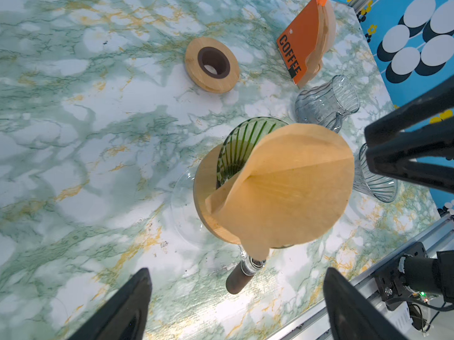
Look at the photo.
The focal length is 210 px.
<question>Tell me if the orange pack is wider than 0.17 m. True or false?</question>
<answer>False.</answer>
<question>Now determine: the brown paper coffee filter at <303, 194> or the orange pack, which is farther from the camera?</question>
<answer>orange pack</answer>
<question>Not the pixel distance, the real one: how far is the orange pack at <305, 41> from the brown paper coffee filter at <303, 194>, in meters?</question>
<answer>0.378</answer>
